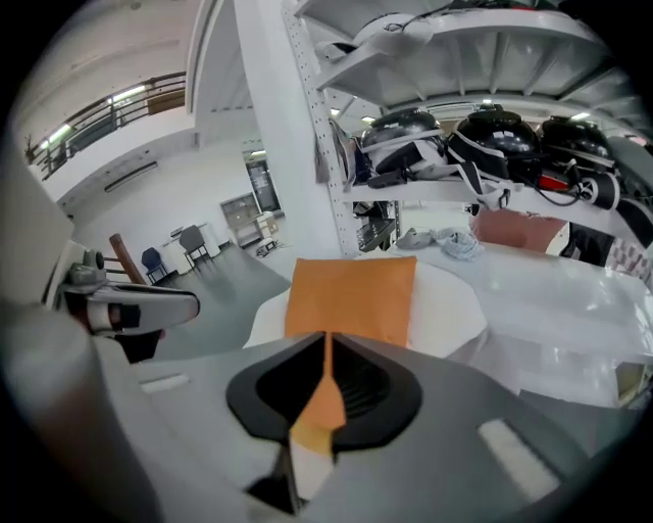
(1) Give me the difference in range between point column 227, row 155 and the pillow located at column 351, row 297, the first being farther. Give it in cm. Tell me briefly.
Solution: Roughly 239.4 cm.
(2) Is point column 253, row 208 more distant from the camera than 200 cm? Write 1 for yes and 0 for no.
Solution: 1
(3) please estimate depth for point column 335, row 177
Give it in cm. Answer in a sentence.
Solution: The depth is 51.1 cm.
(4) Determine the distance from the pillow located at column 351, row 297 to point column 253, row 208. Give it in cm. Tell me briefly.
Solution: Somewhere around 398.3 cm.
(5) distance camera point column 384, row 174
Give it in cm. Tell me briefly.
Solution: 36.7 cm, roughly.
